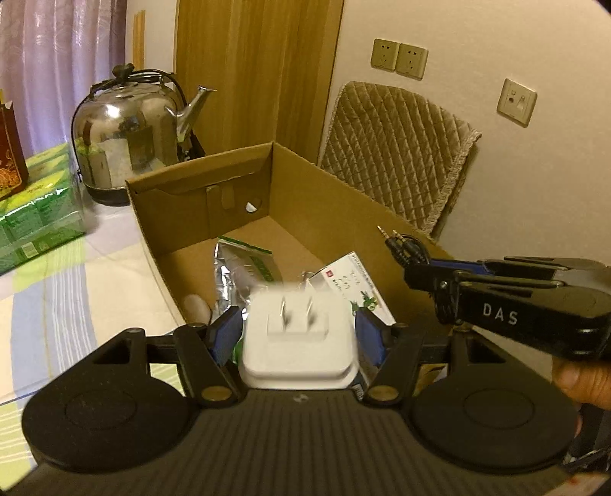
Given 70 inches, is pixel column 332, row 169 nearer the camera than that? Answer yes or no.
yes

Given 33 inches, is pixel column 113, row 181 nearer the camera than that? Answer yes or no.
yes

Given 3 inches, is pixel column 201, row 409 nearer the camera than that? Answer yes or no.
yes

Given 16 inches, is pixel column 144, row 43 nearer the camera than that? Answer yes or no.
no

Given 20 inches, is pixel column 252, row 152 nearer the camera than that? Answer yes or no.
yes

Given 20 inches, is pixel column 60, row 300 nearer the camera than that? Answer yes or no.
yes

